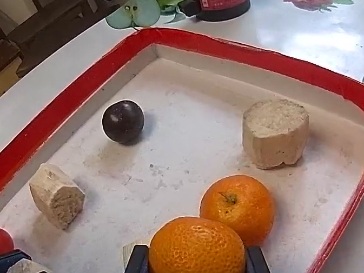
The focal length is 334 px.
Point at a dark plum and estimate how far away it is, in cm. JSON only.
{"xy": [122, 122], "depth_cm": 20.8}
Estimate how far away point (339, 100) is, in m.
0.183
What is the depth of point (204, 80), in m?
0.241
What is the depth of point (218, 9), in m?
0.286
